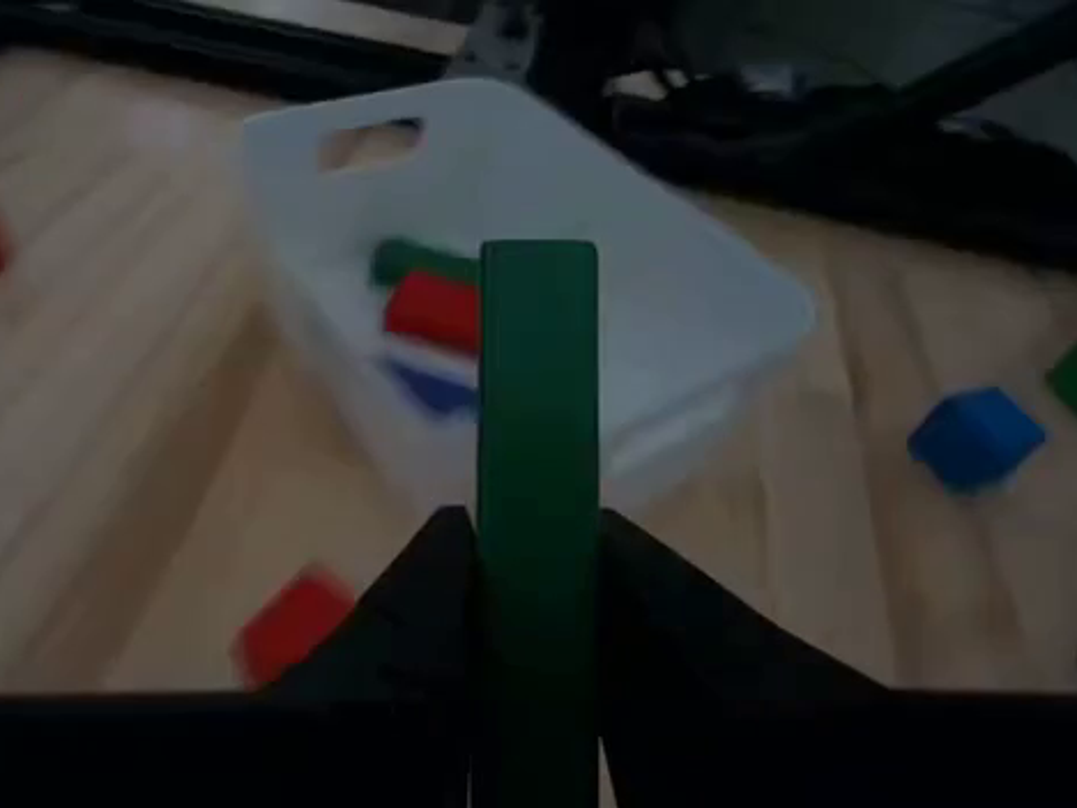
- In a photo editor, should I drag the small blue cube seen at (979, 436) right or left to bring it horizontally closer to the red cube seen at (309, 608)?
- left
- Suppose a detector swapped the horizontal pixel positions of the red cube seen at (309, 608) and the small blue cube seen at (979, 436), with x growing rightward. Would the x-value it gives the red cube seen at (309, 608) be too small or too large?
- too large
